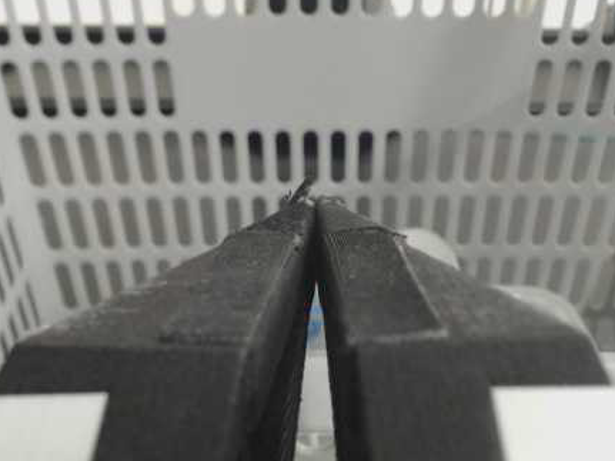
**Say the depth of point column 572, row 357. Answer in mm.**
Around 66 millimetres.

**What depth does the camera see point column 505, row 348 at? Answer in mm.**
About 67 millimetres.

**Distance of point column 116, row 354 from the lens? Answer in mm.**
It's about 69 millimetres away.

